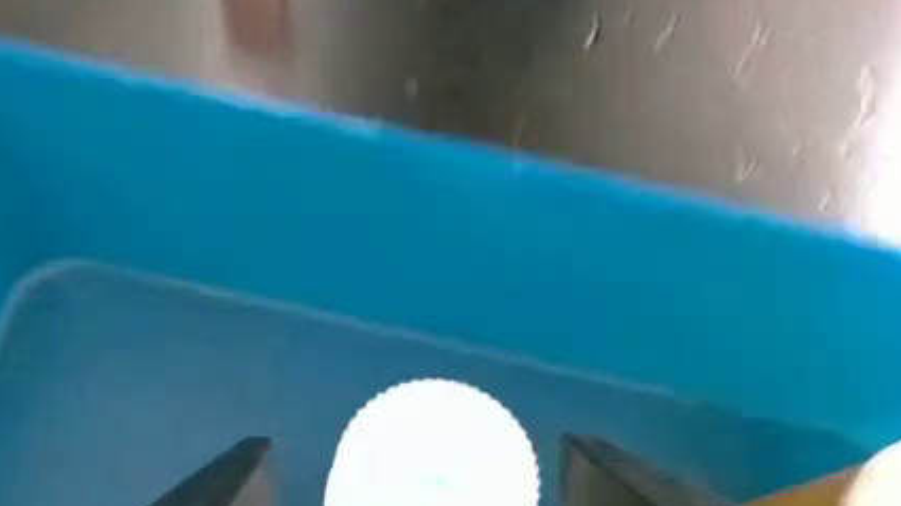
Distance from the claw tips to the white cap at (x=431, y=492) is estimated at 0.015 m.
